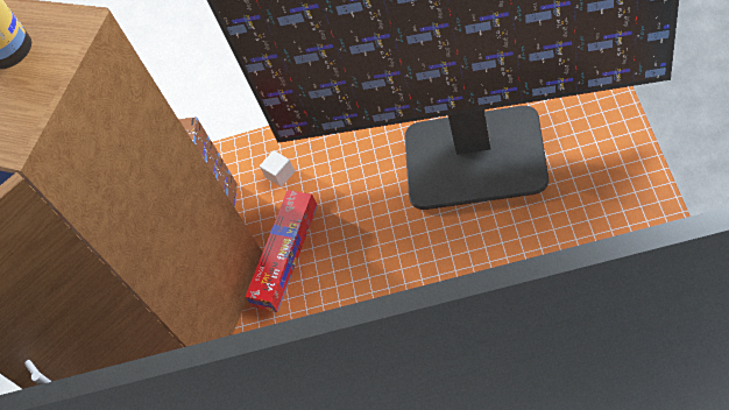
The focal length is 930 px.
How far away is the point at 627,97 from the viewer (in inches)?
60.01

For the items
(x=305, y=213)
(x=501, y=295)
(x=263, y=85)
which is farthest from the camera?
(x=305, y=213)

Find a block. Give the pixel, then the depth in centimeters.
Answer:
[277, 168], 155.1 centimeters

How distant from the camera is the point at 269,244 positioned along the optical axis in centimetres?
147.6

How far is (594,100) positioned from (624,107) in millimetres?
49

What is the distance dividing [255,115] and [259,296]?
1476 mm

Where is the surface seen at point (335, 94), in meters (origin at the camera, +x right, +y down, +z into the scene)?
(-0.042, -0.160, 1.366)

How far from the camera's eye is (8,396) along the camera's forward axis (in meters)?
0.803

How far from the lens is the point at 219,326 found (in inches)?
55.18

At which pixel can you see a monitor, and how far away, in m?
(448, 43), 1.283 m

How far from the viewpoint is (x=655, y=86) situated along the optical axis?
2.590m

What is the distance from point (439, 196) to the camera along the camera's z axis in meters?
1.489

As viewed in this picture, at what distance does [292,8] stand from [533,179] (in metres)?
0.488

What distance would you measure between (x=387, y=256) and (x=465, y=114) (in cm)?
24.9

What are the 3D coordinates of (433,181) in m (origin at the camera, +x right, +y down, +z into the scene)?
(0.111, -0.038, 1.506)

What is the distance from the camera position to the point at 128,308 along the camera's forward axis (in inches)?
45.67

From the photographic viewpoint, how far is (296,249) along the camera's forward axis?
4.866 ft

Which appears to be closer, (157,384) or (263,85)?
(157,384)
